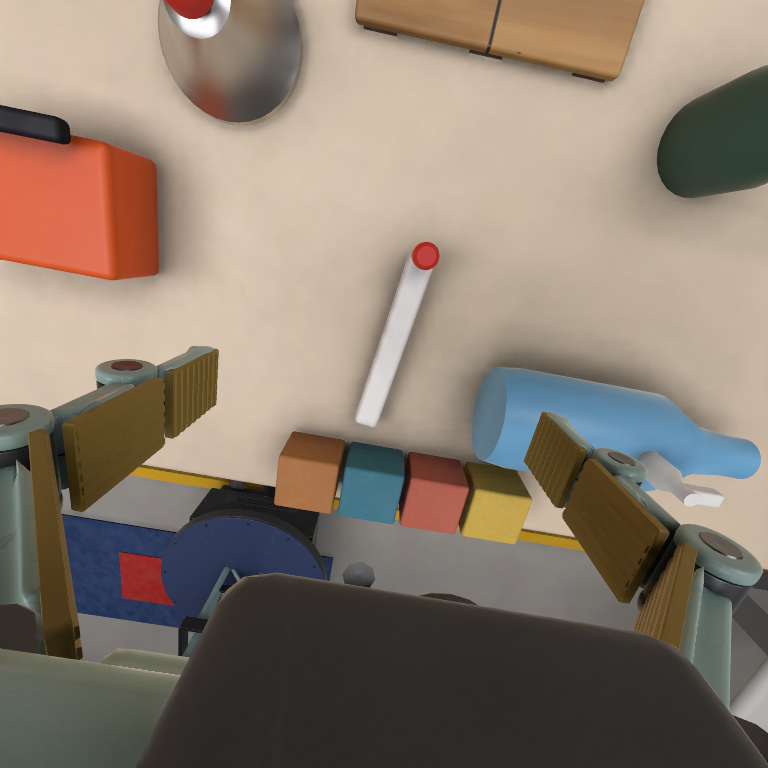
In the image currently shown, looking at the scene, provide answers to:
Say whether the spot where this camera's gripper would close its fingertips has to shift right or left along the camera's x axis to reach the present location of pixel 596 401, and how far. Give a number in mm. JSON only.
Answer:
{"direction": "right", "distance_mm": 167}

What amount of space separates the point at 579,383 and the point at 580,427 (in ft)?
0.134

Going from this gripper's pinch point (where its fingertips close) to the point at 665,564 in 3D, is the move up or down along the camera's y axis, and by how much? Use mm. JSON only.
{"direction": "down", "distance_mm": 46}

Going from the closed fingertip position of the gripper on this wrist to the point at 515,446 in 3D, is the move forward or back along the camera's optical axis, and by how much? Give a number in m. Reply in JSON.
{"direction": "forward", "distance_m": 0.075}

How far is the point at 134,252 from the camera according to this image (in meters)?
0.284

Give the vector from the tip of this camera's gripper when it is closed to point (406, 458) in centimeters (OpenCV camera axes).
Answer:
(2.6, 6.4, 17.8)

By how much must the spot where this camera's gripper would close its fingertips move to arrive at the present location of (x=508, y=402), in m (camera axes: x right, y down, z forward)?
(0.097, 0.001, 0.073)

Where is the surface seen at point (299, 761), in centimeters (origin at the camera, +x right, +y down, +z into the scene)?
(-0.3, 1.6, 1.5)

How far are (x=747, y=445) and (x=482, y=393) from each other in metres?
0.224

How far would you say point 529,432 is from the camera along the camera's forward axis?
275 millimetres

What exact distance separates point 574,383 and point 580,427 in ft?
0.128

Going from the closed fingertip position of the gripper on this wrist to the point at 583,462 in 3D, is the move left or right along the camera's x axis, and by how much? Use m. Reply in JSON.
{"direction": "right", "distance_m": 0.094}

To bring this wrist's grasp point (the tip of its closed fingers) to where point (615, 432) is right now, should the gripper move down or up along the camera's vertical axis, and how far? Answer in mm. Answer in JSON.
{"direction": "down", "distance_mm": 24}

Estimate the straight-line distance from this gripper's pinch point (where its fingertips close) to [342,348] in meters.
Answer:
0.150

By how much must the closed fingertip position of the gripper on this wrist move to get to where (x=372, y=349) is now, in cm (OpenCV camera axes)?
(-0.8, -4.5, 13.8)

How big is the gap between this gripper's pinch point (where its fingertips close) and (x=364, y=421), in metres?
0.142

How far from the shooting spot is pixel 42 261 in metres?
0.264

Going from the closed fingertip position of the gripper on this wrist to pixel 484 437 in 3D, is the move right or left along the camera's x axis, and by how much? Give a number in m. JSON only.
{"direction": "right", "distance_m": 0.088}

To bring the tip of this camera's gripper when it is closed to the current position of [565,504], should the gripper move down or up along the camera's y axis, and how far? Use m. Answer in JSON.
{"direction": "down", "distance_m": 0.045}

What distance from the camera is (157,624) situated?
1.531 meters
